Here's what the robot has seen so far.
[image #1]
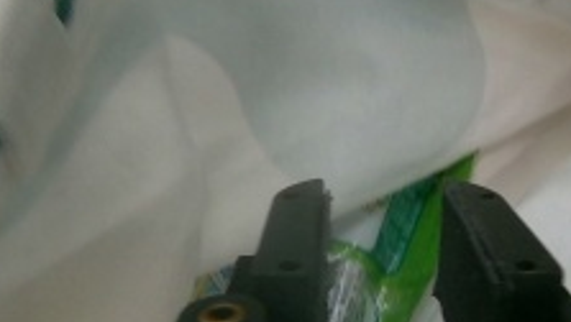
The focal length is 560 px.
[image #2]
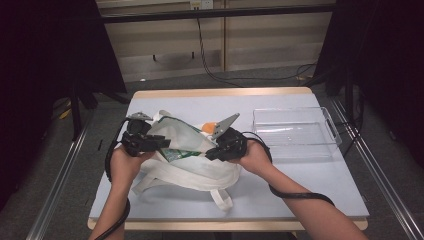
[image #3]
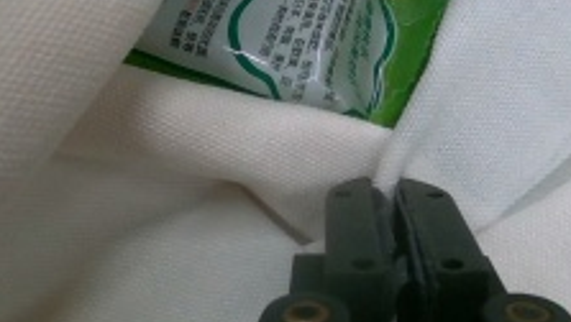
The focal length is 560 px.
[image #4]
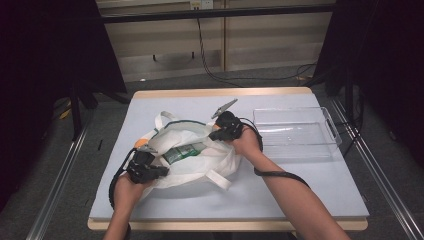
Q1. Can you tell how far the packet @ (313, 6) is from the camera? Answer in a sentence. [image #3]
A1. It's about 119 mm away.

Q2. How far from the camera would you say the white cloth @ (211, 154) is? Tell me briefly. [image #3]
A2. 94 mm.

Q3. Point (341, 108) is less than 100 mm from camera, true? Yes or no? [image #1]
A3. no

